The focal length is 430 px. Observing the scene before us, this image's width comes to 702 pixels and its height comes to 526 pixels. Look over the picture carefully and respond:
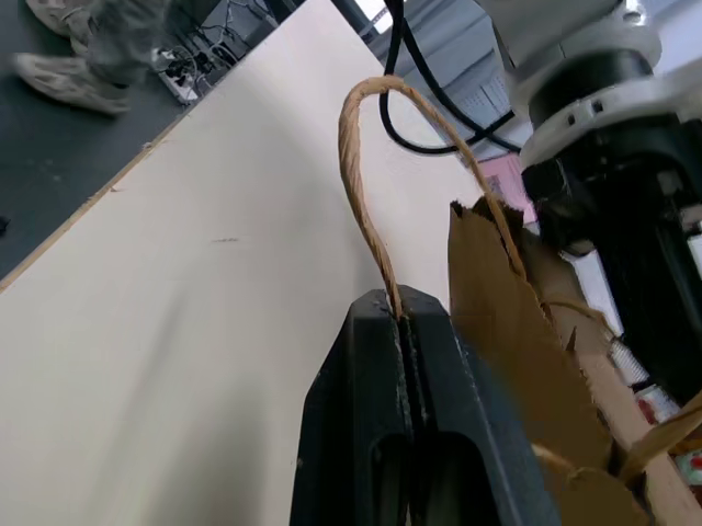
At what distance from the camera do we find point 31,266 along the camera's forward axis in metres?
0.113

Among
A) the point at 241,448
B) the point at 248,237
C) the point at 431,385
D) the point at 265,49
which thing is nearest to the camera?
the point at 431,385

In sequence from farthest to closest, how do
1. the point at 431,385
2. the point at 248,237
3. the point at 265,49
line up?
the point at 265,49
the point at 248,237
the point at 431,385

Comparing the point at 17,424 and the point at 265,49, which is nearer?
the point at 17,424

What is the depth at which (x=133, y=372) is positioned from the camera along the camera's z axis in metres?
0.118

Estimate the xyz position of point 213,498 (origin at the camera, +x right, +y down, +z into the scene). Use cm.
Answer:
(-3.5, 6.4, 11.5)

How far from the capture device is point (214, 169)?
198 millimetres

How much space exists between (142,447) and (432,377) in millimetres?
85

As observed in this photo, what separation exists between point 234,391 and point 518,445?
0.334 ft

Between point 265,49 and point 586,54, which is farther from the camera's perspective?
point 265,49

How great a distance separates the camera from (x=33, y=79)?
38.13 inches

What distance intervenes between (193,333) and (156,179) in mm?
66

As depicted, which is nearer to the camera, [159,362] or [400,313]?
[400,313]

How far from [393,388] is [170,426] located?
0.082 m

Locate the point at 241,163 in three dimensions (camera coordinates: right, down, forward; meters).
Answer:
(-0.052, -0.048, 0.216)

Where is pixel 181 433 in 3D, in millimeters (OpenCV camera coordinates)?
(-45, 48, 118)

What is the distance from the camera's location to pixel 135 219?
14.9 centimetres

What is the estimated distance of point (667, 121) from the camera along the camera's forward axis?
140mm

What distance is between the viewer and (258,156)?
232 millimetres

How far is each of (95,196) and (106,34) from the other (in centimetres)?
107.4

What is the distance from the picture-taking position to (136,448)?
0.108m

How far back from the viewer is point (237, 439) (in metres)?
0.130

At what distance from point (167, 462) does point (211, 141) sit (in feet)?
0.483
